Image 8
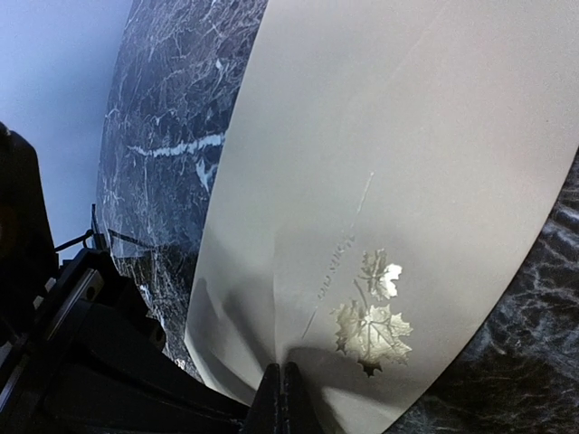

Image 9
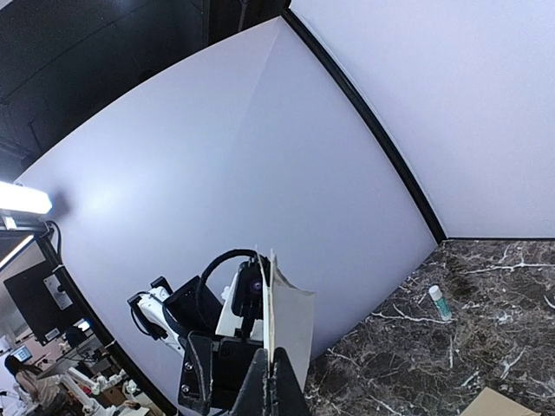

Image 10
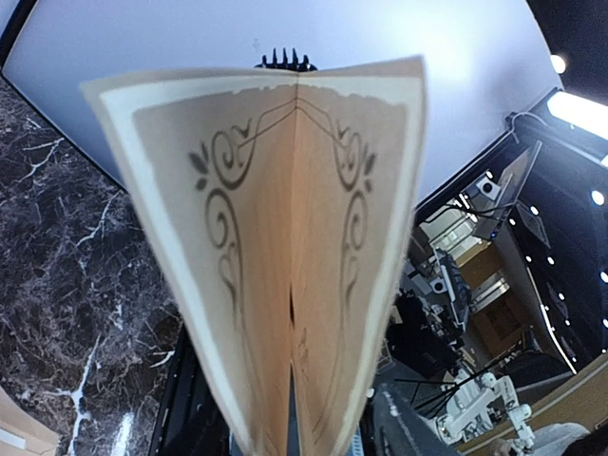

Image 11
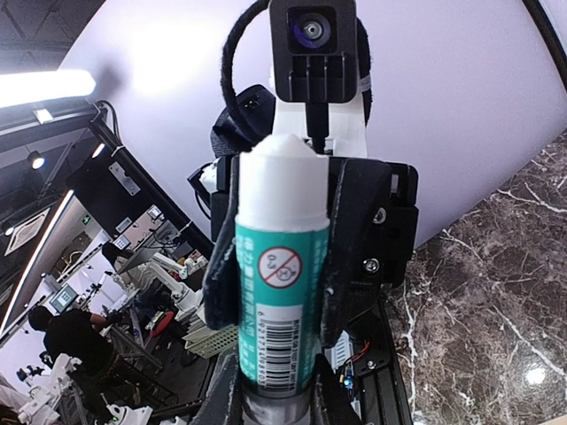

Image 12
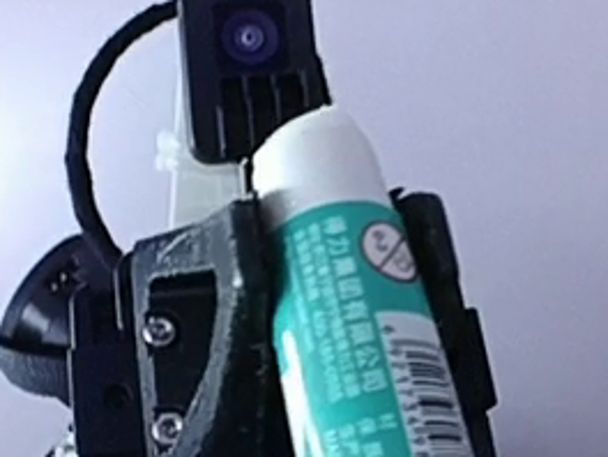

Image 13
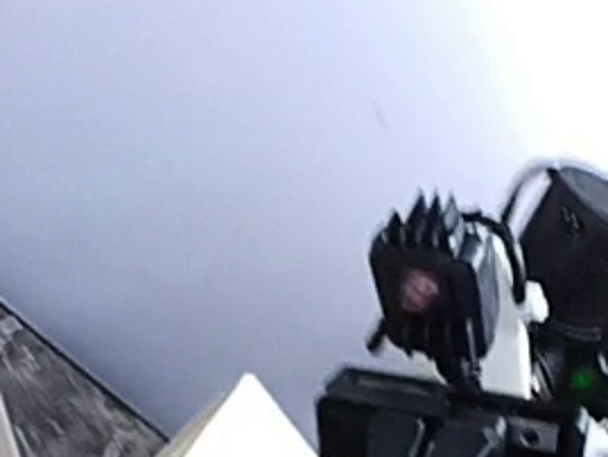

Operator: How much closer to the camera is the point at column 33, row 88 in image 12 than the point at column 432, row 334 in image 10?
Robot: 2558 mm.
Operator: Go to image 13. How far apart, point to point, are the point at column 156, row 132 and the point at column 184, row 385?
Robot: Roughly 280 mm.
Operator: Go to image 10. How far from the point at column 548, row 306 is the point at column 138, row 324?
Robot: Roughly 6615 mm.
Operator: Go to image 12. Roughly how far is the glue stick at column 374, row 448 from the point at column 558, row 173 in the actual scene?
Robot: Roughly 624 mm.
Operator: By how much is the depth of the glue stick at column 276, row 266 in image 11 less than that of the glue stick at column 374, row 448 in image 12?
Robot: 27 mm.
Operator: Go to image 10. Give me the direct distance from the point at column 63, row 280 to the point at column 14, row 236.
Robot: Roughly 101 mm.
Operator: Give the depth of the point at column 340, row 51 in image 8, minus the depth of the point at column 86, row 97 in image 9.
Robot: -2825 mm.
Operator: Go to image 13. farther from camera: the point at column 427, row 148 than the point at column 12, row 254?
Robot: No.
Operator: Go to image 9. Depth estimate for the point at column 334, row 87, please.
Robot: Roughly 885 mm.
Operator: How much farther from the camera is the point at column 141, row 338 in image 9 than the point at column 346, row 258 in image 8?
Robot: 623 mm.
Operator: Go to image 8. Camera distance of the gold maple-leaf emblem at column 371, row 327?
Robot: Roughly 73 mm.
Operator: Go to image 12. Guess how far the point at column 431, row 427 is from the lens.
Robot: Roughly 93 mm.
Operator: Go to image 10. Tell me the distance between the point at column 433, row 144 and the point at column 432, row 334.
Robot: Roughly 3122 mm.
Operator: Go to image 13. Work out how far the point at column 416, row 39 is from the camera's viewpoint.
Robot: Roughly 737 mm.
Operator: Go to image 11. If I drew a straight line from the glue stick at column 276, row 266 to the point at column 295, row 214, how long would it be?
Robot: Roughly 12 mm.
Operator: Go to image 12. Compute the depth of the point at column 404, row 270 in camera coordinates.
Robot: Roughly 108 mm.
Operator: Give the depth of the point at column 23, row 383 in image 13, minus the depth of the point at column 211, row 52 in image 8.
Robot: 566 mm.
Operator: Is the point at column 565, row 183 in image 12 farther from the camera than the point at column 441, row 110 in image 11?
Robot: Yes.
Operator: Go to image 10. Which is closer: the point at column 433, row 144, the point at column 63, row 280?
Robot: The point at column 63, row 280.
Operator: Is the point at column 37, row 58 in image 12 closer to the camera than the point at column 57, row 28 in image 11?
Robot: Yes.
